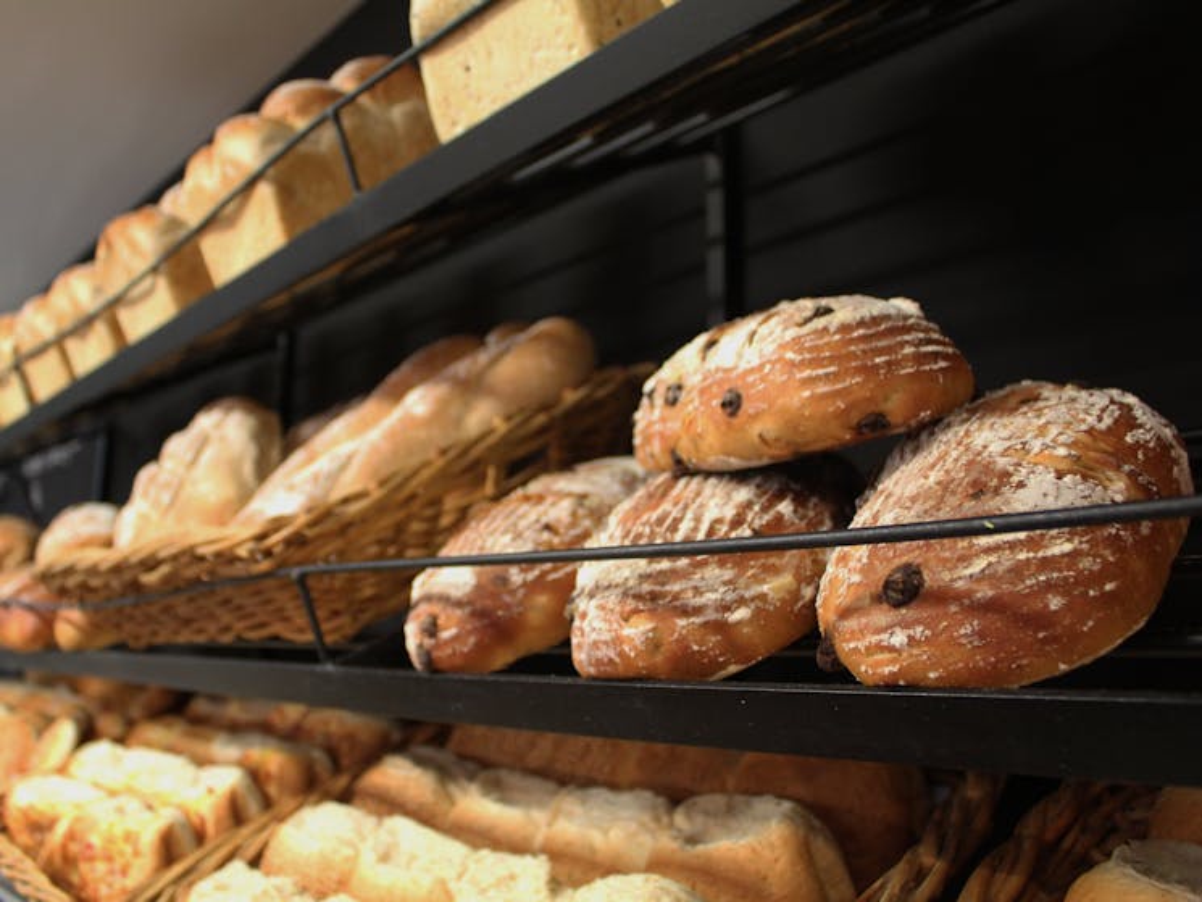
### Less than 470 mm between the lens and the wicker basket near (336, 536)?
no

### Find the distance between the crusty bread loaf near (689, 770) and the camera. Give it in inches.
That's 39.0 in.

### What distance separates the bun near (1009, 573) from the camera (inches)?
27.9 in or so.

